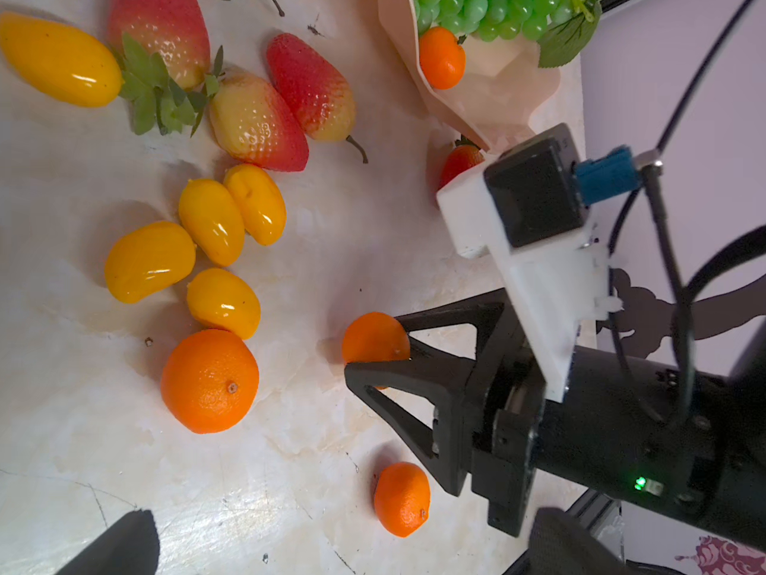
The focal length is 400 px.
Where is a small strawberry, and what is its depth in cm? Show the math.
Location: (154, 11)
Edges: (108, 29), (206, 29)
Span in the image = 206 - 108 = 98 px
True span: about 3.8 cm
Distance = focal length * true span / span in the image = 400 * 3.8 / 98 = 15.5 cm
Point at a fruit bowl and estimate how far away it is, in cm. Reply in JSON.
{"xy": [506, 85], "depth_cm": 36.4}
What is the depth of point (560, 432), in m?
0.162
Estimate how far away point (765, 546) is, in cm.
13.5
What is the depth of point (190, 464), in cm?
18.6
